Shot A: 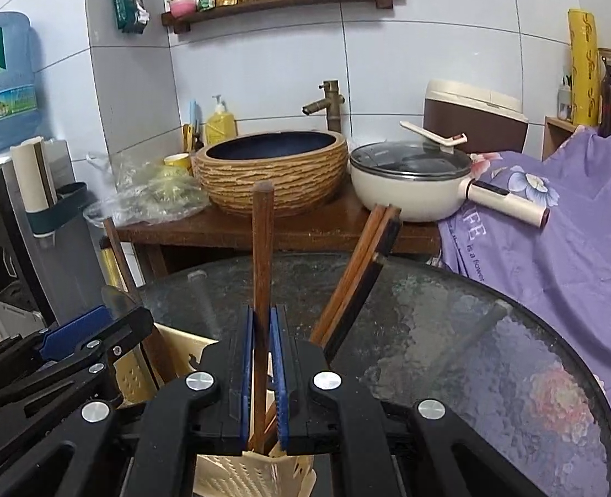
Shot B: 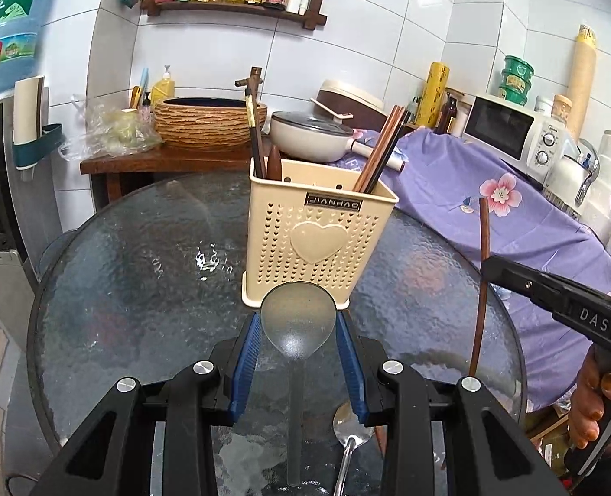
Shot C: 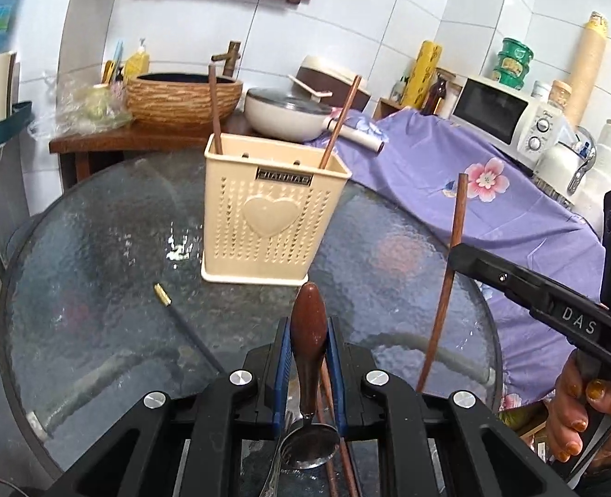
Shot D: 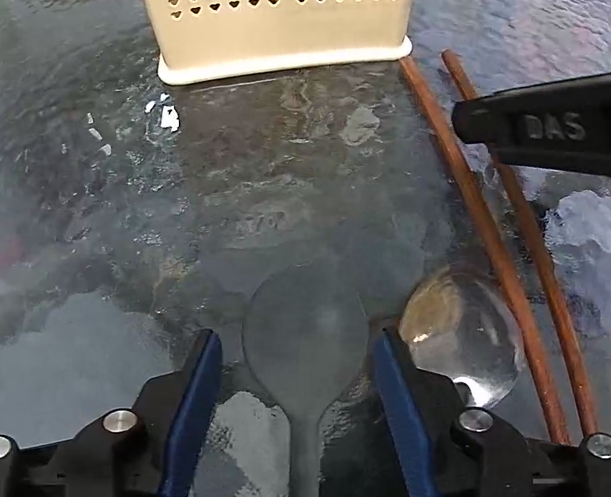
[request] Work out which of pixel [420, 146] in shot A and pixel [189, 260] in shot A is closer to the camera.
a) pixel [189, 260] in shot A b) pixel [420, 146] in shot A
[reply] b
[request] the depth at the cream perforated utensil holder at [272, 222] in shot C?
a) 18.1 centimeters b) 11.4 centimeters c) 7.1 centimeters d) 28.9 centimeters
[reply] d
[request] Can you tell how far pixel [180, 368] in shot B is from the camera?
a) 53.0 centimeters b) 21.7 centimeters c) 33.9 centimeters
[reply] b
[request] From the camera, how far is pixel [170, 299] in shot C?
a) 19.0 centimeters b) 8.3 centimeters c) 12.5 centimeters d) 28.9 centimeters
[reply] d
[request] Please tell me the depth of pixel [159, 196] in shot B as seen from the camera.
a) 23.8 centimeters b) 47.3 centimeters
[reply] b
